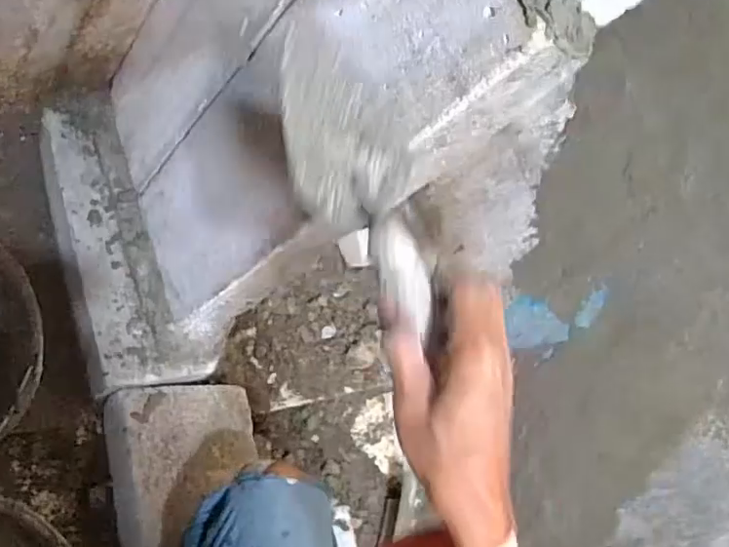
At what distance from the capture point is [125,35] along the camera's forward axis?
0.763m

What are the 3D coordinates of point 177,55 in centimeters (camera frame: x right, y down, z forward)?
(-22.3, -28.2, 70.8)

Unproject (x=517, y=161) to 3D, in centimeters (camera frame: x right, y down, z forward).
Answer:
(35.0, -24.0, 128.4)

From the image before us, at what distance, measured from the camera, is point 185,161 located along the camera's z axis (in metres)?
0.705

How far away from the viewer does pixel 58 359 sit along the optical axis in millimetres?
722

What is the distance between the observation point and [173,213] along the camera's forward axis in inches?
28.77

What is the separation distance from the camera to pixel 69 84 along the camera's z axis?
0.806 m

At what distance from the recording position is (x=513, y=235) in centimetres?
129.2

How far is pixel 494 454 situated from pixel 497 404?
0.096 ft

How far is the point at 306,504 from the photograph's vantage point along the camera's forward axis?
1.844 feet

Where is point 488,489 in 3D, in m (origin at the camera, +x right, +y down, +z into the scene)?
(0.080, 0.123, 0.338)

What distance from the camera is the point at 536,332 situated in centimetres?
124.2

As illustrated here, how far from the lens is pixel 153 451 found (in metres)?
0.683
